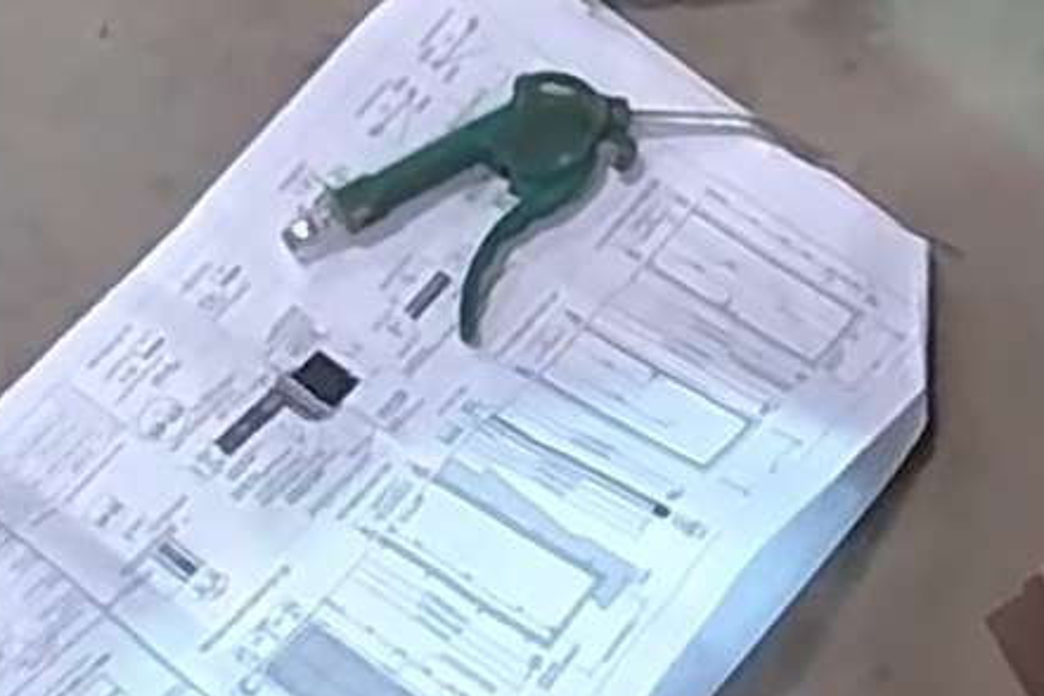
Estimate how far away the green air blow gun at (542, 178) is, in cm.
69.4
